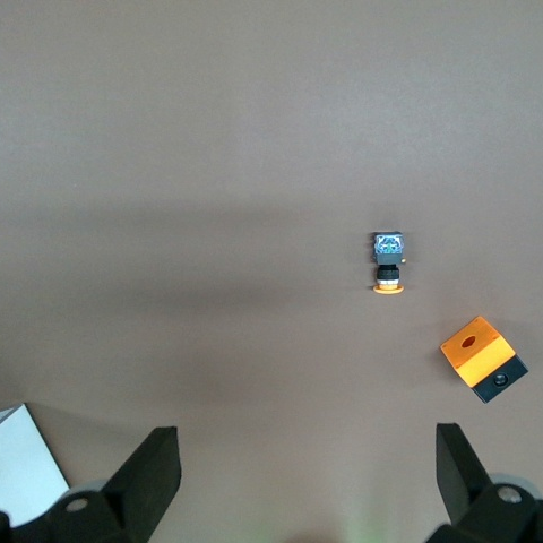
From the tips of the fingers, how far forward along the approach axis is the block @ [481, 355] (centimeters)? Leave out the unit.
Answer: 36.3
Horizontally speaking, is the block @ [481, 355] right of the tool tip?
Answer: Yes.
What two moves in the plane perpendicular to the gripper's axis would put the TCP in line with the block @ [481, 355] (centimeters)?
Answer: right 19.2, down 8.4
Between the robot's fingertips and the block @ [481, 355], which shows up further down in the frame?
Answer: The robot's fingertips.
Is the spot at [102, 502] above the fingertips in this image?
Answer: No.
